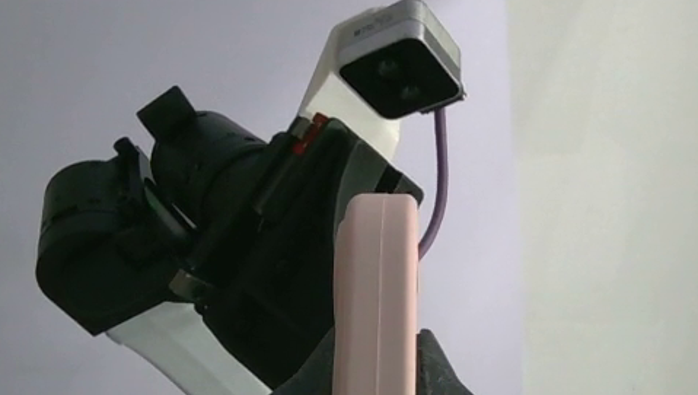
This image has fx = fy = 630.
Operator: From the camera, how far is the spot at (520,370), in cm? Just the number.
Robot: 102.5
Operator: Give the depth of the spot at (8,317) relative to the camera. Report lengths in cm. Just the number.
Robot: 77.3
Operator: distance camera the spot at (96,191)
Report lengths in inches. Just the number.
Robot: 13.6
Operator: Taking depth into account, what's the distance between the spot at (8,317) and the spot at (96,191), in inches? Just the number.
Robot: 20.7
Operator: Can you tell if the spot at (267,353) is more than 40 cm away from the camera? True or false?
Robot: false
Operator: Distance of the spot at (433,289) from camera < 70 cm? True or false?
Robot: false
